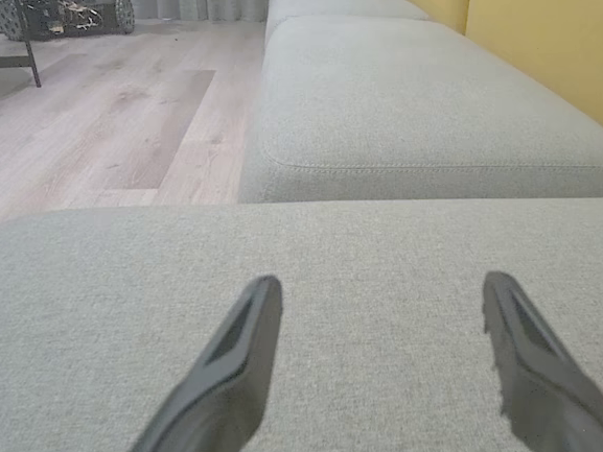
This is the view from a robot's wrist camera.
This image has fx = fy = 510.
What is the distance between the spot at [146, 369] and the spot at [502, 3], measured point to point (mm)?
Around 1328 millimeters
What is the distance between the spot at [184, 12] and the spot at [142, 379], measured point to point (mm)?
Around 3806 millimeters
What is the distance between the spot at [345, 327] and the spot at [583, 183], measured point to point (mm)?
Around 504 millimeters
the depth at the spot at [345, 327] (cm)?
Around 30.5 centimeters
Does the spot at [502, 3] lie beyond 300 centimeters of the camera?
No
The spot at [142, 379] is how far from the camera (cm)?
Around 28.2 centimeters
